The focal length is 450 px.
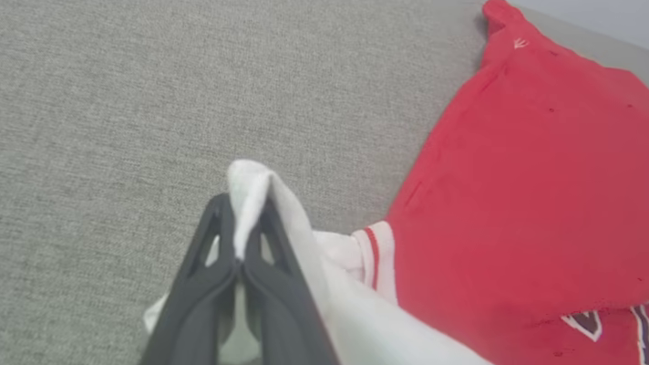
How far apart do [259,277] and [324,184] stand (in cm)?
12.5

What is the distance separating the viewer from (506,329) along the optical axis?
19.0 cm

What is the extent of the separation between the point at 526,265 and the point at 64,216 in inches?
7.66

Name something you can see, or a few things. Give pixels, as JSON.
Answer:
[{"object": "white sleeve", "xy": [259, 199]}]

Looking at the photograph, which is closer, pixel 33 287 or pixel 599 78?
pixel 33 287

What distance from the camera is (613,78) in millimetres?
365

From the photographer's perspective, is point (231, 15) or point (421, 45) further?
point (421, 45)

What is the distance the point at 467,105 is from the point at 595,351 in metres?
0.140

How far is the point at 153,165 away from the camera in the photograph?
176 millimetres

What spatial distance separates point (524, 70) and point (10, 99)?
311 millimetres

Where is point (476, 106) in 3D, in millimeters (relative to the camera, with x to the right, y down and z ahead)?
(89, -46, 283)

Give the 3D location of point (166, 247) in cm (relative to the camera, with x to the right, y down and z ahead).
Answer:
(-5.9, 2.4, 15.9)

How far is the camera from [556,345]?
0.197 metres

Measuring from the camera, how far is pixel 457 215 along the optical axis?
22.1 centimetres

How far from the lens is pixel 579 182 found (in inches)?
10.40

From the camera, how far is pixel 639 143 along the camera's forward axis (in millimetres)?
310

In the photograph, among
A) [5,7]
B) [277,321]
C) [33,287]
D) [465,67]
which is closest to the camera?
[277,321]

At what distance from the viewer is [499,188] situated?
243 mm
